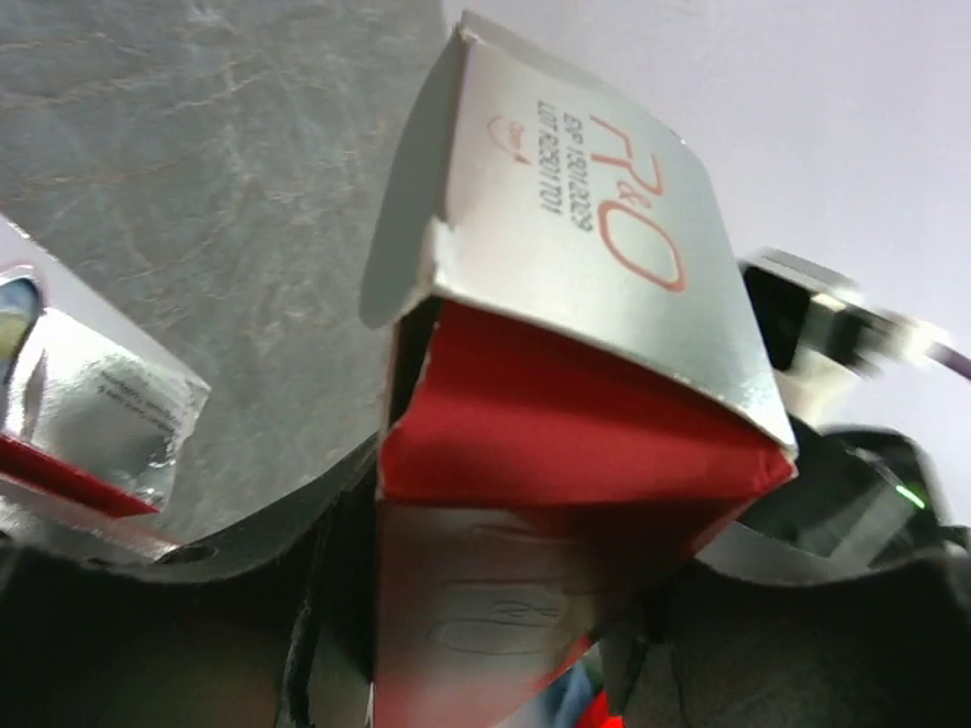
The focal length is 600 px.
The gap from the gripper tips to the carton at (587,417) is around 89 mm.
